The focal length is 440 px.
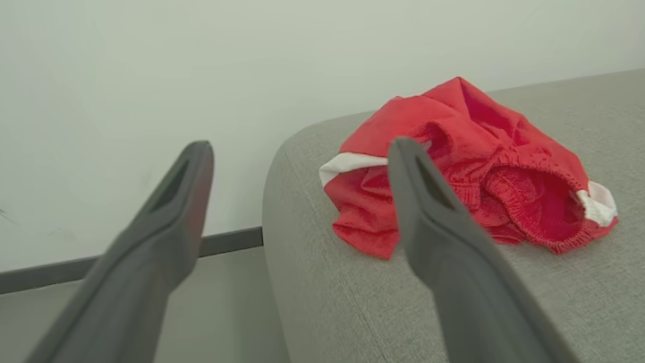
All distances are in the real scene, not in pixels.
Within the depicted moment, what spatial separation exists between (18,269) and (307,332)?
0.738 metres

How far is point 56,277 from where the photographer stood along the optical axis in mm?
873

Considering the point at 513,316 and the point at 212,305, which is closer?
the point at 513,316

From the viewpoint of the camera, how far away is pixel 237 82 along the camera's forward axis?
77.9cm

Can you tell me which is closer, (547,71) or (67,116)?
(67,116)

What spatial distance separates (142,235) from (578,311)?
31.3cm

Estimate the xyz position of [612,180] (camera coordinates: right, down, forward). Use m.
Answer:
(0.257, -0.002, 0.420)

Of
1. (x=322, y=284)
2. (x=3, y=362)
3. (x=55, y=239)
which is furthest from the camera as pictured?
(x=55, y=239)

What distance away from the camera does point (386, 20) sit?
2.607 feet

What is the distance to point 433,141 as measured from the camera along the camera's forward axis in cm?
32.9

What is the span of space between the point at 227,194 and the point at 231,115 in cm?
17.2

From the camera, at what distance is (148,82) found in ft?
2.414

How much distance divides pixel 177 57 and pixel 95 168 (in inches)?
10.45

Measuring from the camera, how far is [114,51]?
696mm

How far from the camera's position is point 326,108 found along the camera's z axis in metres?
0.852

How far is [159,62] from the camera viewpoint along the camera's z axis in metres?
0.724

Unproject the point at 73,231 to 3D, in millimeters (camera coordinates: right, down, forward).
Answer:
(-492, 101, 842)

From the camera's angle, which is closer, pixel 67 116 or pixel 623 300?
pixel 623 300

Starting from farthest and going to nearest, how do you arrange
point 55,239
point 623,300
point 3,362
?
point 55,239, point 3,362, point 623,300

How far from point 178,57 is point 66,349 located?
74.0cm

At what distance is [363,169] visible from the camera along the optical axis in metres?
0.380

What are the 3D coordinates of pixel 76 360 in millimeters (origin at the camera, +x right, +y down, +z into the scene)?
(-34, 25, 60)

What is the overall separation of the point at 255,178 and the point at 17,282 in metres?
0.530
